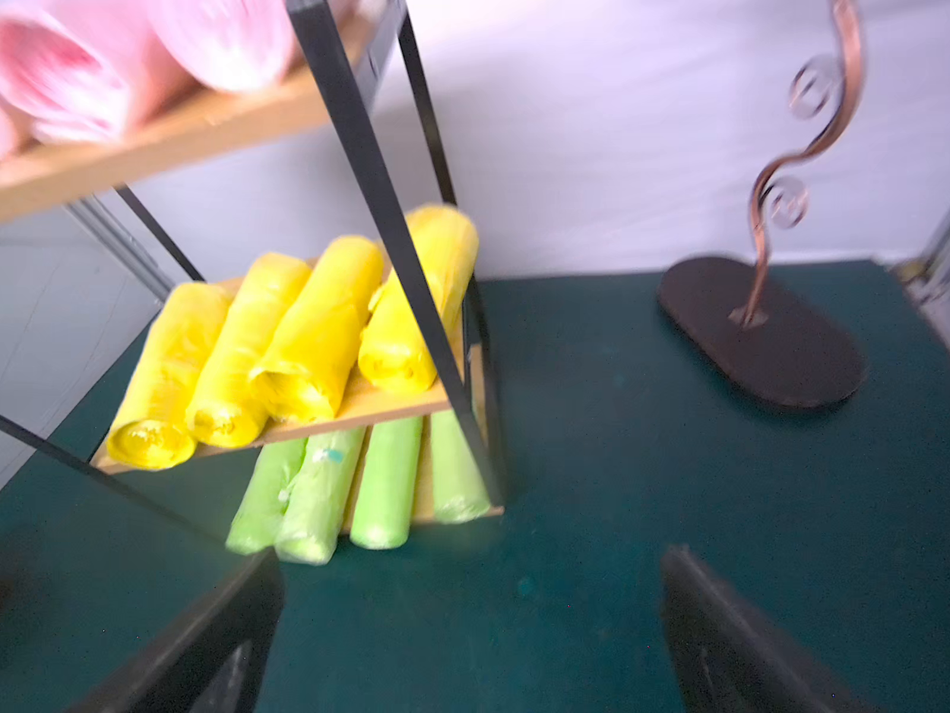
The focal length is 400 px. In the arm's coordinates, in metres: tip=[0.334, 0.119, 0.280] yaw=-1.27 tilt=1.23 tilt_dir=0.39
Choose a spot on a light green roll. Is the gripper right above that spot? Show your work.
Light green roll: pixel (322, 483)
Spot straight below the gripper: (554, 699)
Error right in the image ≈ -0.191 m
Error up in the image ≈ 0.145 m
Image right, in the arm's axes = (cos(yaw), sin(yaw)) = (cos(-1.27), sin(-1.27)) = (0.296, -0.955)
Image up, in the arm's axes = (-sin(yaw), cos(yaw)) = (0.955, 0.296)
Move = error right × image right + error up × image up = -0.191 × (0.296, -0.955) + 0.145 × (0.955, 0.296) = (0.082, 0.225) m
New position = tip + move = (0.334, 0.119) + (0.082, 0.225) = (0.416, 0.344) m
Distance to move = √(0.082² + 0.225²) = 0.239 m
Lined up (within 0.02 m)? 0.239 ≥ 0.02, so no
